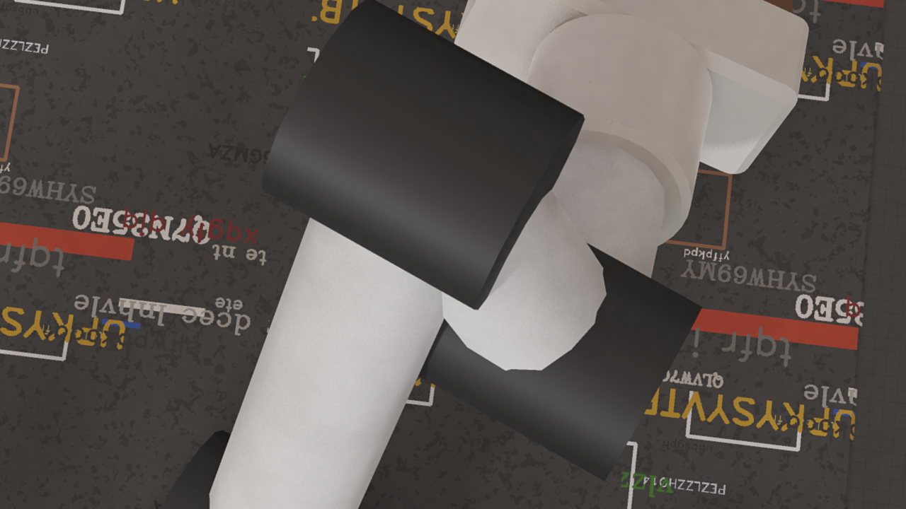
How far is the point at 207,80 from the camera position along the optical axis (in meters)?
1.036

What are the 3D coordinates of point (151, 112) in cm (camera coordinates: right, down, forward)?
(-14.4, -6.8, 103.2)

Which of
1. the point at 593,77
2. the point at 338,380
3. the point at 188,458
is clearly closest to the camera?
the point at 338,380

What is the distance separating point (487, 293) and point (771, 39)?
0.218m

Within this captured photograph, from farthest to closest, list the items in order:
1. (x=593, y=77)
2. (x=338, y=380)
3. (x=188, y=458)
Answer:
(x=188, y=458), (x=593, y=77), (x=338, y=380)

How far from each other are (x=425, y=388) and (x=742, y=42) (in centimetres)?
26.9

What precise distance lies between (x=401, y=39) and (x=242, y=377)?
0.399 metres

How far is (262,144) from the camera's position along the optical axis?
1029mm

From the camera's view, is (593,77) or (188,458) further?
(188,458)

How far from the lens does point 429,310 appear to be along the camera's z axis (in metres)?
0.671

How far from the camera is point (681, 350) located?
39.80 inches

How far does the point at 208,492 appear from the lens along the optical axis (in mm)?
779

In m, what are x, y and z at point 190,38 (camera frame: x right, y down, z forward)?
(-0.127, -0.104, 1.041)

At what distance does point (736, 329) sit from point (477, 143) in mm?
421

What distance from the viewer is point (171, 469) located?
99.2cm

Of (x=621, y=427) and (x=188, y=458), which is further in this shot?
(x=188, y=458)

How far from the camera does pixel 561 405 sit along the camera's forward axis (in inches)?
27.44

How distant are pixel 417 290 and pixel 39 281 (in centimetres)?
39.6

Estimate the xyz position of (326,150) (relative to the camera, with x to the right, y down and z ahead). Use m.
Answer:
(-0.036, -0.030, 0.623)

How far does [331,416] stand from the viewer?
2.309 ft

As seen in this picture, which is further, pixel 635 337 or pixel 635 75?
pixel 635 75

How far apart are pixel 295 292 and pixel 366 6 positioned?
0.100 meters

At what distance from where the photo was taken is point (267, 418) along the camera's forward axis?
0.719 metres
